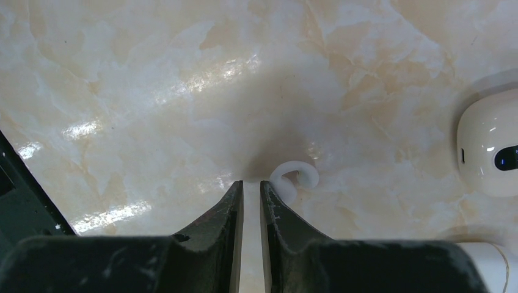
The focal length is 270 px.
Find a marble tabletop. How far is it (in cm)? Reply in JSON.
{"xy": [153, 73], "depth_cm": 13.8}
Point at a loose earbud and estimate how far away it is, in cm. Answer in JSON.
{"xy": [309, 176], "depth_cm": 15.5}
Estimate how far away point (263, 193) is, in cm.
11.9
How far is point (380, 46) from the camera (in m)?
0.13
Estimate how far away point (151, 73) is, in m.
0.14
